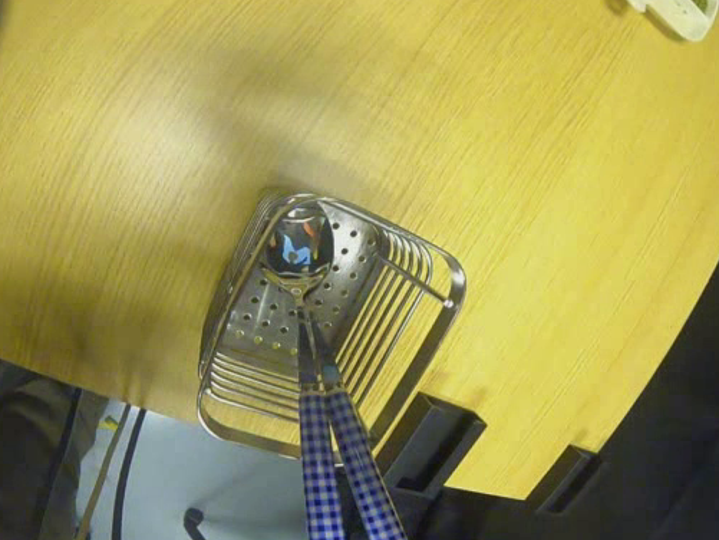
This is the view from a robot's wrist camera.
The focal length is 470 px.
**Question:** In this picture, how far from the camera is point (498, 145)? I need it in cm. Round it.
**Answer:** Point (498, 145) sits about 27 centimeters away.

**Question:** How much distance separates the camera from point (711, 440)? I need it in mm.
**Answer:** Estimated at 467 millimeters.

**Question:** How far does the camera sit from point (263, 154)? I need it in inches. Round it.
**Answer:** It's 10 inches away.

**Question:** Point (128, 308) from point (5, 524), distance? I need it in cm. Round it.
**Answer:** Close to 35 centimeters.

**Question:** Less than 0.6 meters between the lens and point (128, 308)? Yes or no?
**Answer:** Yes.

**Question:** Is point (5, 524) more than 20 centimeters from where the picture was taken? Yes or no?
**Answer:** Yes.

